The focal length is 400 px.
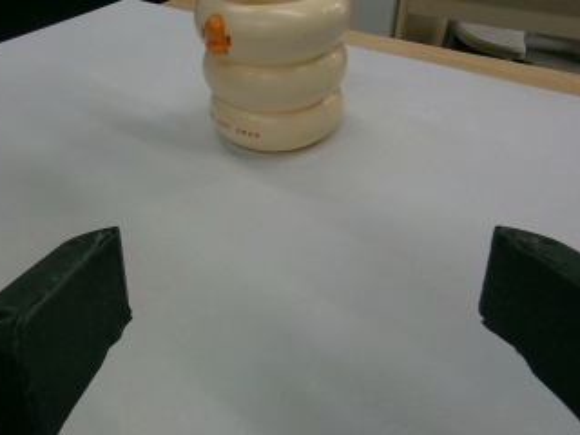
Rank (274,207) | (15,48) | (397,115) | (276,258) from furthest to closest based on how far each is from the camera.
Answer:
1. (15,48)
2. (397,115)
3. (274,207)
4. (276,258)

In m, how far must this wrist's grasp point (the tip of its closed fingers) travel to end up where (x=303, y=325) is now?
0.089

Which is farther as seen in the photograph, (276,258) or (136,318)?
(276,258)

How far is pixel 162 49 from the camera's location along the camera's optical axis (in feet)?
1.445

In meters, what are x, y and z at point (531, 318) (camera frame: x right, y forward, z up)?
(0.049, 0.082, -0.021)

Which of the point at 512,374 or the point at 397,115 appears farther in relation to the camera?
the point at 397,115

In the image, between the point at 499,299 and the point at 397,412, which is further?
the point at 397,412

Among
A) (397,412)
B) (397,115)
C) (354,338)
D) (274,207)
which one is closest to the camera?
(397,412)

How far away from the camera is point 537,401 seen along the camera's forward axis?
0.536ft

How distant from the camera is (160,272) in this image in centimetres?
21.2

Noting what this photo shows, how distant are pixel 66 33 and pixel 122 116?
0.262m

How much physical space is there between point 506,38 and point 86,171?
189.4 centimetres

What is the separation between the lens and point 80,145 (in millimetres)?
303

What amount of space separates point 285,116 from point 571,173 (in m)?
0.193

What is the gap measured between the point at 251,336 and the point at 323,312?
37 millimetres

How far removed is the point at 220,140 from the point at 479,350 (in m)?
0.222

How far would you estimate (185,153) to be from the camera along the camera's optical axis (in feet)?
0.963

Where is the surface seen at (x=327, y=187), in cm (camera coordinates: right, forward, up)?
(2.4, 26.2, 2.0)

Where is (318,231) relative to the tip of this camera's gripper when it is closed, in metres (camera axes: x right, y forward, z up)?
(0.013, 0.121, -0.002)

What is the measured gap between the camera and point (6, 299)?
0.198 feet

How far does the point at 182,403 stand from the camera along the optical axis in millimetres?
163

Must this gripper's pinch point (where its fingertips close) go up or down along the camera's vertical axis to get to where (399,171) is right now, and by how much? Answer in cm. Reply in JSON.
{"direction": "up", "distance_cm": 3.8}

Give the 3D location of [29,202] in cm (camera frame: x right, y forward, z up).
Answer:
(-17.5, 25.5, 1.0)

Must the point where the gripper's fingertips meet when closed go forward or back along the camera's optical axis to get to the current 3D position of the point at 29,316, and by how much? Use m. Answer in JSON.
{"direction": "back", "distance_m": 0.055}

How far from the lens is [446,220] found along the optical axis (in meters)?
0.238

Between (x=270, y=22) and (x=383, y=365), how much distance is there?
0.191 metres

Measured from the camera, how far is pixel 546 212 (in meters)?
0.241
